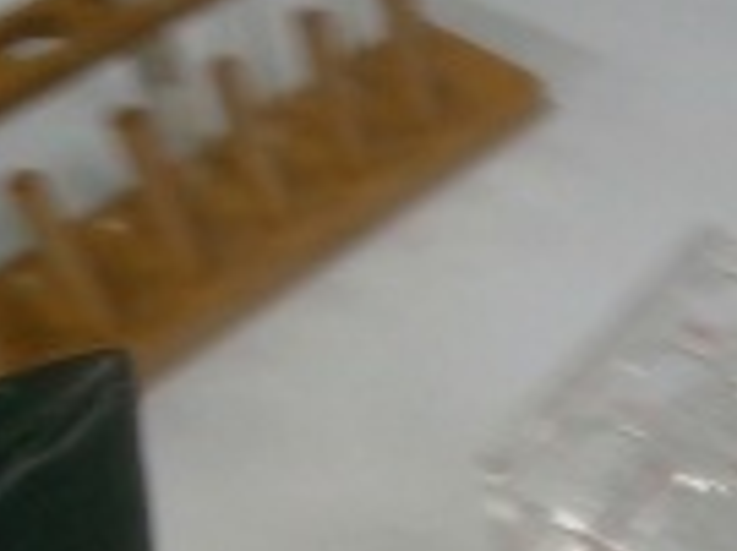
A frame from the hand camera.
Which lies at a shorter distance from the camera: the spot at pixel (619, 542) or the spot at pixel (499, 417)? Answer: the spot at pixel (619, 542)
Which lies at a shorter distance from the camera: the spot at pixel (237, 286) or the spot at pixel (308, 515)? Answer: the spot at pixel (308, 515)
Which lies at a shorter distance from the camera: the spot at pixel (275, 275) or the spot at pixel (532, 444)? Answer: the spot at pixel (532, 444)
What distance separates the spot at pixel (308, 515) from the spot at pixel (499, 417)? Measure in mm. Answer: 56 millimeters
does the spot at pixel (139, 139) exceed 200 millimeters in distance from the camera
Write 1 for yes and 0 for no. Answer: 1
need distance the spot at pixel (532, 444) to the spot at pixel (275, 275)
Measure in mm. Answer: 160 millimeters
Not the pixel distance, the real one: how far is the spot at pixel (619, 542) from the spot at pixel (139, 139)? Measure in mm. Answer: 179 millimeters
